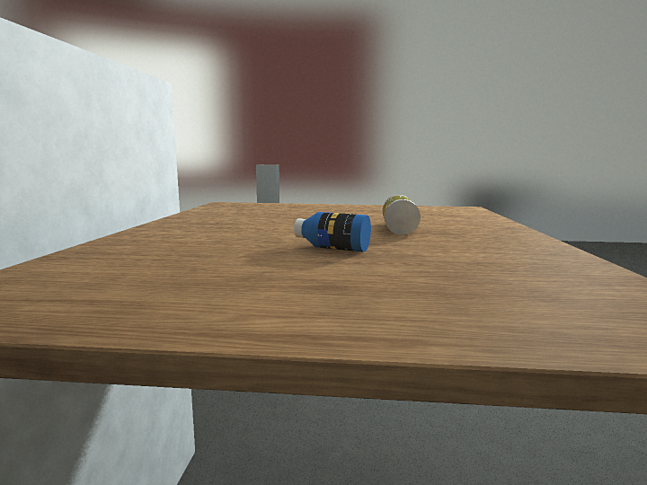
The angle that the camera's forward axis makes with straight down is 78 deg.
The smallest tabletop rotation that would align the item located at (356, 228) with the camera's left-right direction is 22 deg.
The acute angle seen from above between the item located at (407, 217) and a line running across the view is 85 deg.
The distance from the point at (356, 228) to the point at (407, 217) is 19 cm.
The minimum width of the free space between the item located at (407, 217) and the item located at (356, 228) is 12 cm.
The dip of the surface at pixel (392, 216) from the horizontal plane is 90 deg.
